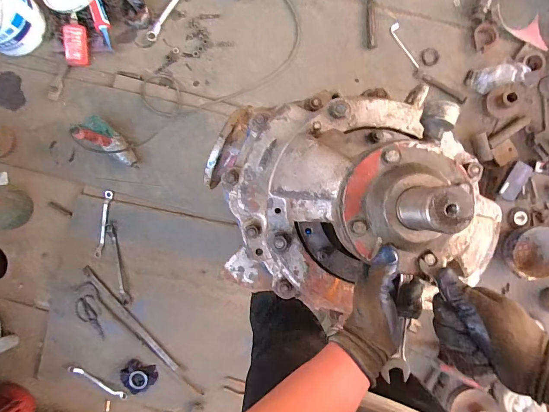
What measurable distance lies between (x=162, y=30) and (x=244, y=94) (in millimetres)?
435

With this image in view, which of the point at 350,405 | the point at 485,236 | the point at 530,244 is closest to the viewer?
the point at 350,405

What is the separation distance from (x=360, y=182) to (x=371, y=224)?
0.05 metres

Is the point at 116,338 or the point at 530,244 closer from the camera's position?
the point at 530,244

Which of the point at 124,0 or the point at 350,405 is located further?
the point at 124,0

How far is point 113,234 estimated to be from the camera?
132.7 centimetres

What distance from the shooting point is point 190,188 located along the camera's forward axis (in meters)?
1.34

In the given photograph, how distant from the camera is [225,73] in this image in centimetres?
137.1

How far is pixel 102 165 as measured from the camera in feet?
4.42

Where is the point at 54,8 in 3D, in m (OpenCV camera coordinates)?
(-0.861, -0.771, 1.340)

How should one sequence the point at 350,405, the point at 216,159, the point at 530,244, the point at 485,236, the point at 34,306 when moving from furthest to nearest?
the point at 34,306
the point at 530,244
the point at 216,159
the point at 485,236
the point at 350,405

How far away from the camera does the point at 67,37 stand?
4.367 feet

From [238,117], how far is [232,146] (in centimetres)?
6.4

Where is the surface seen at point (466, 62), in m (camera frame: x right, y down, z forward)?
(0.739, -0.551, 1.321)

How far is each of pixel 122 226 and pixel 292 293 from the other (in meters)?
0.94

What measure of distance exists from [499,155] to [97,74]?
1603 mm

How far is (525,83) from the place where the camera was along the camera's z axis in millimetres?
1267

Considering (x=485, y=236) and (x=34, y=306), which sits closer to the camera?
(x=485, y=236)

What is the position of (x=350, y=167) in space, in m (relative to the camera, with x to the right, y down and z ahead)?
(0.093, -0.047, 0.422)

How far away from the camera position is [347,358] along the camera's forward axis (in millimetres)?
398

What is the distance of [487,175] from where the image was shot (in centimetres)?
129.1

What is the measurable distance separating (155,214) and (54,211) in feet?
1.30

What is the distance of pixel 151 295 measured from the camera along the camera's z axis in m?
1.32
